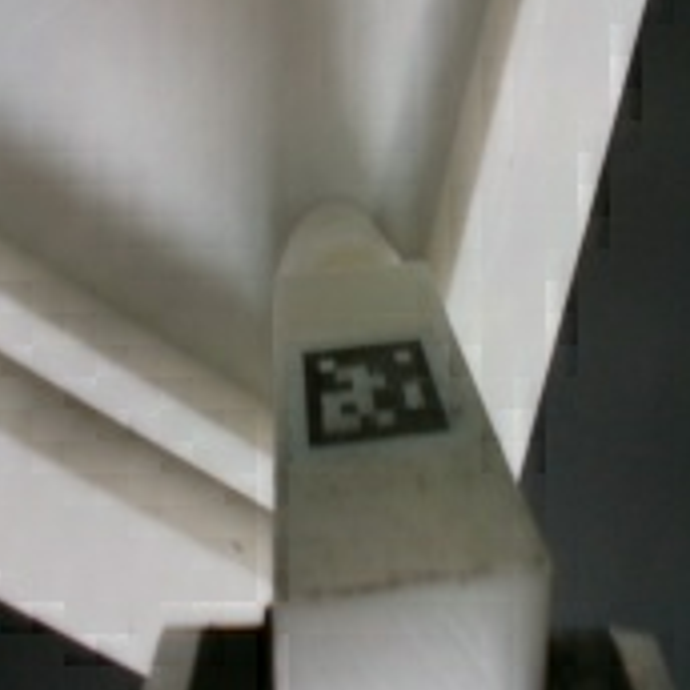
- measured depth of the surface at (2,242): 15.4cm
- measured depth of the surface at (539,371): 14.8cm
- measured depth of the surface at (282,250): 16.2cm
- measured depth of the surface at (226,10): 15.5cm
